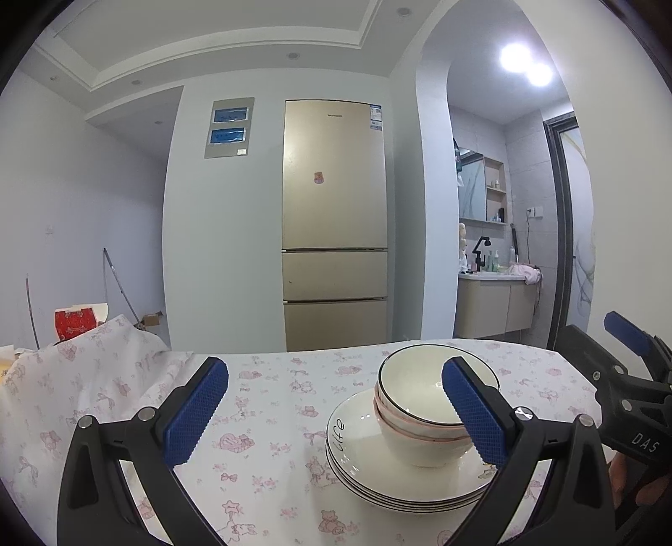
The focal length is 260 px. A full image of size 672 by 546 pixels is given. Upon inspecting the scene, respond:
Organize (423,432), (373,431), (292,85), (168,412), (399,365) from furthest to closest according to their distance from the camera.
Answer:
(292,85) > (373,431) > (399,365) > (423,432) > (168,412)

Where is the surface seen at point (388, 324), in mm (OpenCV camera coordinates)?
(383, 303, 1831)

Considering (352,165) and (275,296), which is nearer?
(352,165)

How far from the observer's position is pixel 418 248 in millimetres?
1451

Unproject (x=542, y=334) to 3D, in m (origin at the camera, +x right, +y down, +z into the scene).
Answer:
(1.697, 0.424, 1.574)

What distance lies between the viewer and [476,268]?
181.0 cm

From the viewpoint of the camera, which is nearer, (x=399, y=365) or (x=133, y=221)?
(x=399, y=365)

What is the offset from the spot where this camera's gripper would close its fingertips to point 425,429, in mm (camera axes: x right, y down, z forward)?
(67, 74, 30)

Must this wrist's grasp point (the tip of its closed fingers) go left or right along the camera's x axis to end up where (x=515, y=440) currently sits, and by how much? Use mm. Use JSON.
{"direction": "right", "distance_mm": 55}

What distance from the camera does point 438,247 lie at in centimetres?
136.5

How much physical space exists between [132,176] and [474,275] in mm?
3814

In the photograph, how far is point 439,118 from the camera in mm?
1270

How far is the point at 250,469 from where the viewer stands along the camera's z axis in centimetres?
20.9

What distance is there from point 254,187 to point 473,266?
1.727m

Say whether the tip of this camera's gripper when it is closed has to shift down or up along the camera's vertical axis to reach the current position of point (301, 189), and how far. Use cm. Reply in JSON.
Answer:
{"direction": "up", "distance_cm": 47.4}

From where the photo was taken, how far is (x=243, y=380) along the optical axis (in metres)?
0.416

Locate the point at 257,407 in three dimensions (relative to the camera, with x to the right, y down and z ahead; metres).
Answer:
(-0.115, 0.182, 0.334)

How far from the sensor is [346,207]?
1190 millimetres

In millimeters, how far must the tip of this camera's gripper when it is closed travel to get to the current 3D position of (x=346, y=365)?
389

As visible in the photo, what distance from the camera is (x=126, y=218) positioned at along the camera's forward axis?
2333 millimetres

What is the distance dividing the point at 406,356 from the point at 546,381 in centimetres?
35.4

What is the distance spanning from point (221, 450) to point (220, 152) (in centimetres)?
181.4

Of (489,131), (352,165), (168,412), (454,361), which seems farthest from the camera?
(489,131)

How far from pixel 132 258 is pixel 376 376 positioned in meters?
3.405

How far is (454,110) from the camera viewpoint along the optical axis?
1717mm

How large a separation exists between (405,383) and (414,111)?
1648mm
